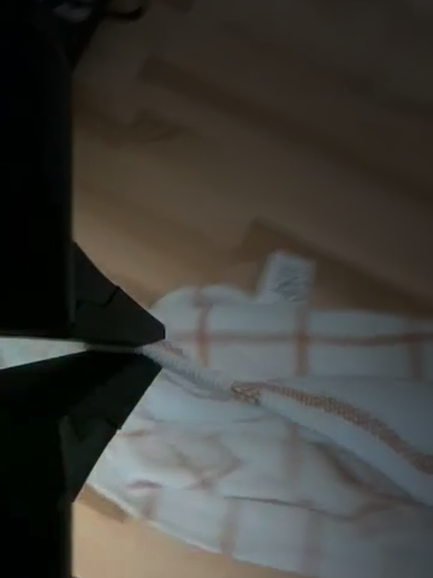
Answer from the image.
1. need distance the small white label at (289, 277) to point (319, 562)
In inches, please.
8.8 in
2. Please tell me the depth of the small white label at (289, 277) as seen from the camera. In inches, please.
12.6 in
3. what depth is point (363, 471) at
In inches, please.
11.0 in
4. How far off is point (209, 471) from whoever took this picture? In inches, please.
11.3 in
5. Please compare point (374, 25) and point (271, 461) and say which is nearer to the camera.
Point (271, 461)
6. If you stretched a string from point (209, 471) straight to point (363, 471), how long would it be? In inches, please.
4.5 in
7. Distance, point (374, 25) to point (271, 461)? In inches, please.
15.0 in
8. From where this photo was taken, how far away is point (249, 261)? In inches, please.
12.8 in
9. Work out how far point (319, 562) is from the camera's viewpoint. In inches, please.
11.2 in
